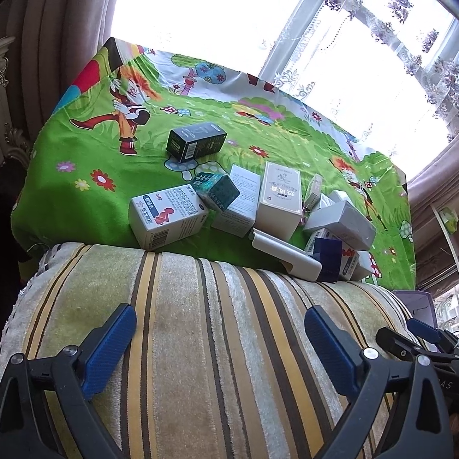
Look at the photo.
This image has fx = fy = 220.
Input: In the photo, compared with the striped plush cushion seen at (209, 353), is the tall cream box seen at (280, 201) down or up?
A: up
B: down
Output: A
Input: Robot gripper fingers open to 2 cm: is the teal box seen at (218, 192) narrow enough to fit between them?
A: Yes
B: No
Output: B
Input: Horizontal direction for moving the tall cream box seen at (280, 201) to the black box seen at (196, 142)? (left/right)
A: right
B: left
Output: B
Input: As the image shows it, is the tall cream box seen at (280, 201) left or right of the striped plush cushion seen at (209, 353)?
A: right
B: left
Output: A
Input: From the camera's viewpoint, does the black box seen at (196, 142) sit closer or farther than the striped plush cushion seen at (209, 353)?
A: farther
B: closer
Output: A
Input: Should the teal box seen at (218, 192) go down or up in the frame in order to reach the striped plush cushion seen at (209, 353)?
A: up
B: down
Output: B
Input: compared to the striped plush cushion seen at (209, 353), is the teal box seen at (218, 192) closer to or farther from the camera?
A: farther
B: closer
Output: A
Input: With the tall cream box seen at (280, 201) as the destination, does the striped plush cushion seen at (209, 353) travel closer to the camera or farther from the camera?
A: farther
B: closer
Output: A
